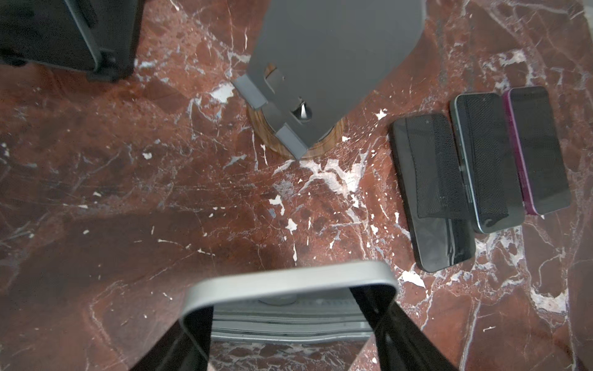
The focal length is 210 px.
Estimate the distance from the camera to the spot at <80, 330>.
0.14 m
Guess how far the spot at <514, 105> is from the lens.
0.25 m
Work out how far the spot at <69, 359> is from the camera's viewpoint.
0.14 m
